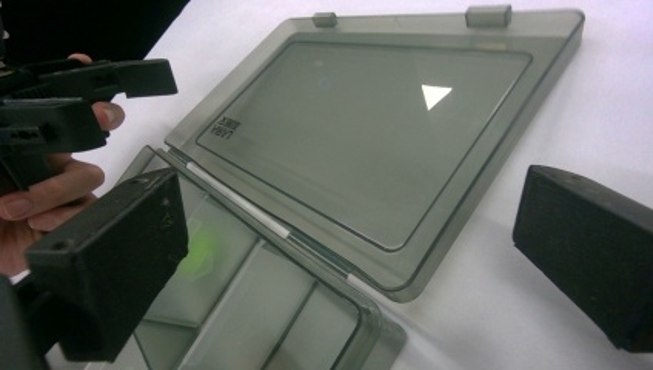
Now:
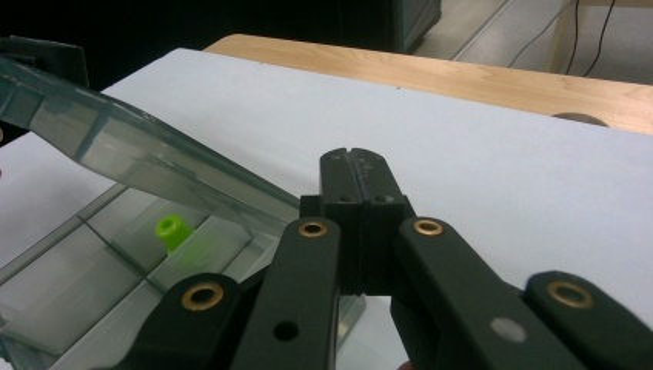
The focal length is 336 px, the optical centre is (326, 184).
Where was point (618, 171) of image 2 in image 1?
out of view
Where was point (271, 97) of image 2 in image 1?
[283, 26]
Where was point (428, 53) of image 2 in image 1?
out of view
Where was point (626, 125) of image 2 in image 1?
out of view
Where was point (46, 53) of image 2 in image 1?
moved
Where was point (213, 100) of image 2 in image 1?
[224, 50]
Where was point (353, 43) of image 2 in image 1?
out of view
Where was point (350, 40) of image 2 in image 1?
out of view
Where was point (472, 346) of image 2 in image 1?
on the gripper
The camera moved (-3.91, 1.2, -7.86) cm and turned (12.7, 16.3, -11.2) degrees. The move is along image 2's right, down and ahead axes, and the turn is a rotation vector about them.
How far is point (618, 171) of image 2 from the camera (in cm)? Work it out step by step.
Same point in image 1: out of view, so can't triangulate
Estimated depth ≈ 21.6 cm
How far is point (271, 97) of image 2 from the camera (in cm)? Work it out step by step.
Same point in image 1: (283, 26)
Lens distortion: small
With the camera's turn undone = (283, 26) rotated by (-12.7, -16.3, 11.2) degrees = (213, 88)
Shift in x = 213 - 271 = -58 px
Pixels from centre = 213 - 326 = -113 px
Depth = (focal length × move right - pixels from centre × move ahead) / shift = (336 × (-3.91) - (-113) × (-7.86)) / (-58) = (-1313.76 - 888.18) / (-58) = -2201.94 / (-58) = 38.0 cm
